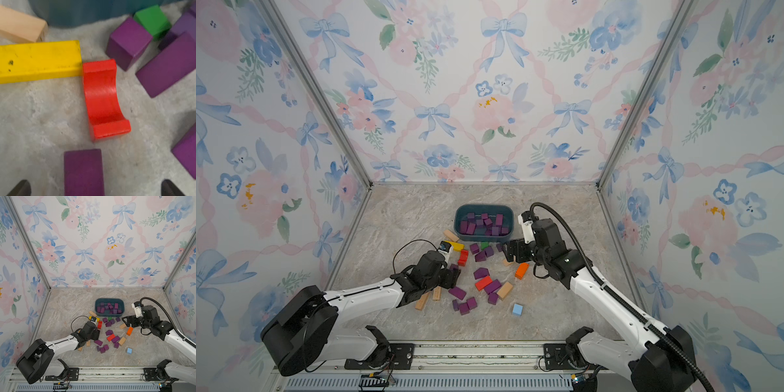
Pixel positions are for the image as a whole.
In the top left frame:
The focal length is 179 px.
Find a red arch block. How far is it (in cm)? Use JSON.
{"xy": [103, 100], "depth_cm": 15.0}
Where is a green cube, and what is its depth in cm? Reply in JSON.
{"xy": [152, 20], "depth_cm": 18.3}
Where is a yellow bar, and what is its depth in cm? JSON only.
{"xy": [27, 62], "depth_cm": 15.4}
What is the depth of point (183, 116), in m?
0.166
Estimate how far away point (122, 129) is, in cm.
12.9
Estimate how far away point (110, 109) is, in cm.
14.9
